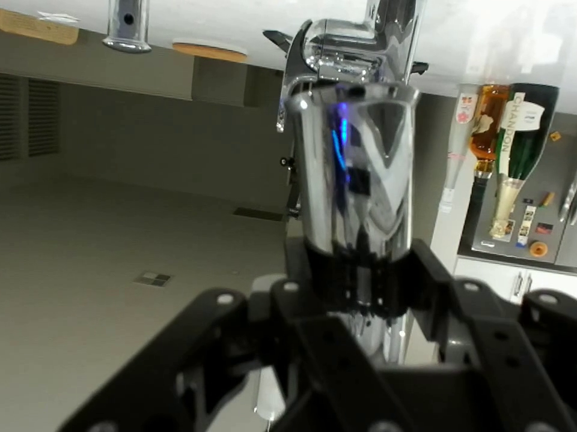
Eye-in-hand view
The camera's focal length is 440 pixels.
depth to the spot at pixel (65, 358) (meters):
3.2
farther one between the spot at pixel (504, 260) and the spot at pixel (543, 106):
spot at pixel (504, 260)
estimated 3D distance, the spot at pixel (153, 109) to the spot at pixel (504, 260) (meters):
5.3
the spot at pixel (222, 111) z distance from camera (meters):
6.8
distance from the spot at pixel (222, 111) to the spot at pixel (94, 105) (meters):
2.0
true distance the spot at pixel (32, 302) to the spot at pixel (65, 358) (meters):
0.8
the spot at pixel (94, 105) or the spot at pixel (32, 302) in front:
spot at pixel (32, 302)
